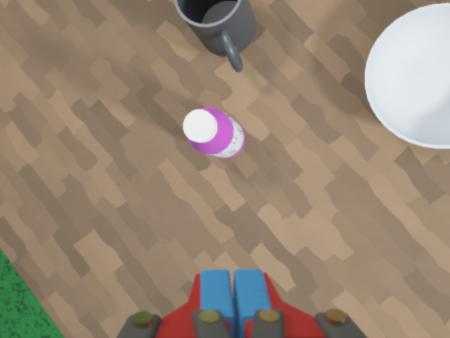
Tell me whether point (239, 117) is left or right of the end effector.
The answer is right.
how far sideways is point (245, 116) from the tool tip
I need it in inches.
Estimate: 1.9 in right.
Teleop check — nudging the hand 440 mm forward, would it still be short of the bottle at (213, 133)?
No.
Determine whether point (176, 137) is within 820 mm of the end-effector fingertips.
Yes.
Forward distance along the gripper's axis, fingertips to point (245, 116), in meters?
Still 0.423 m.
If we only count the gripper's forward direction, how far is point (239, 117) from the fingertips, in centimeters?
Estimated 42.5 cm.
